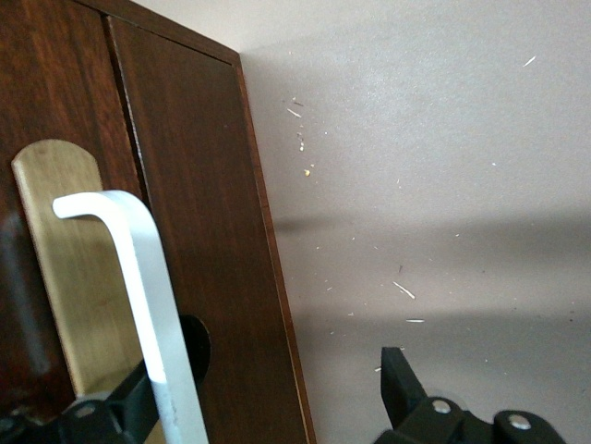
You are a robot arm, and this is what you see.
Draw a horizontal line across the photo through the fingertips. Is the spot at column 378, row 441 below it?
yes
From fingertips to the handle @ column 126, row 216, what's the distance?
9.3 centimeters
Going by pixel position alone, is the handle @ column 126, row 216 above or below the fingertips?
above
